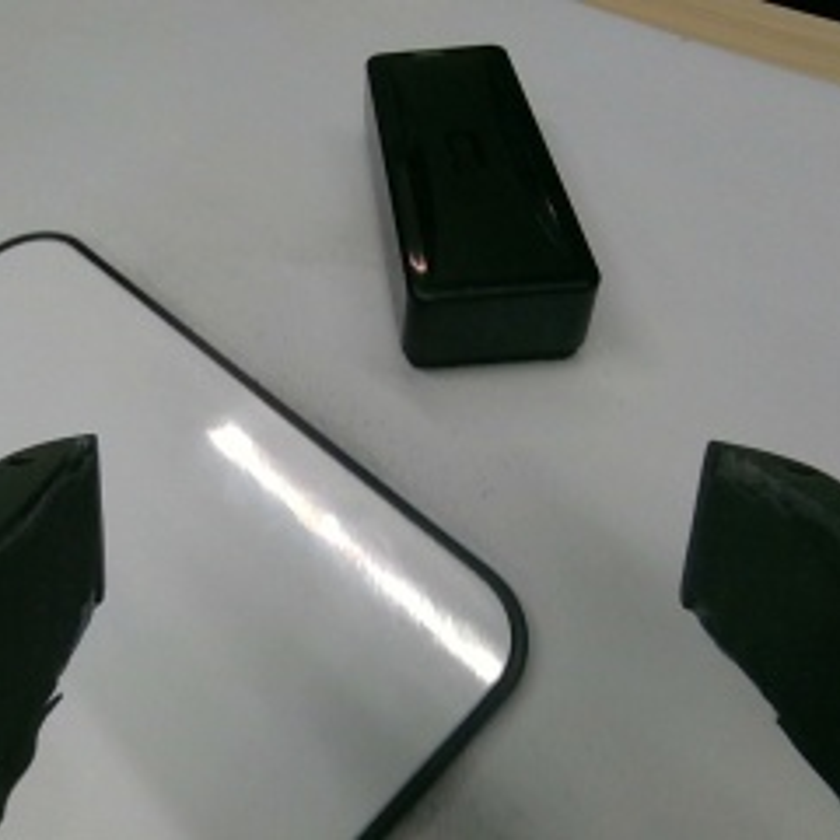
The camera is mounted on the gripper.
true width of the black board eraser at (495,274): 5 cm
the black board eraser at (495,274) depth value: 20 cm
